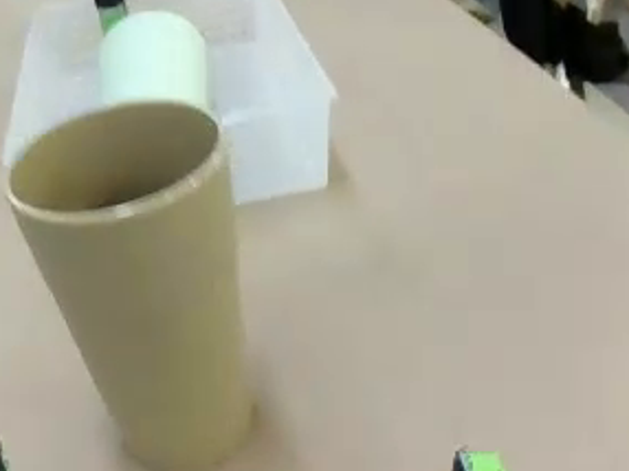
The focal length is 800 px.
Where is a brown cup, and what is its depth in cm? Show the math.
Pixel: (139, 296)
Edge pixels: (55, 301), (238, 275)
Size in pixels = √((238 − 55)² + (301 − 275)²) = 185 px
Actual size ≈ 7.2 cm
Depth = focal length × actual size / size in pixels = 800 × 7.2 / 185 = 31.1 cm
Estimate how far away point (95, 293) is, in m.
0.285
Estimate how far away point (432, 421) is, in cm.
36.5
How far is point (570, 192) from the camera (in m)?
0.488
